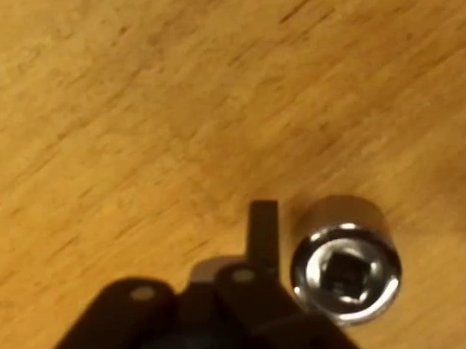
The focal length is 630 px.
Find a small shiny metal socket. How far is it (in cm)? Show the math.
Location: (345, 263)
Endpoints: (291, 260), (399, 260)
Span in the image = 399 - 291 = 108 px
Actual span ≈ 2.6 cm
Distance = focal length * actual span / span in the image = 630 * 2.6 / 108 = 15.2 cm
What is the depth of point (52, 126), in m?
0.18
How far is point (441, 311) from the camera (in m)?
0.18
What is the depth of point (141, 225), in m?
0.18
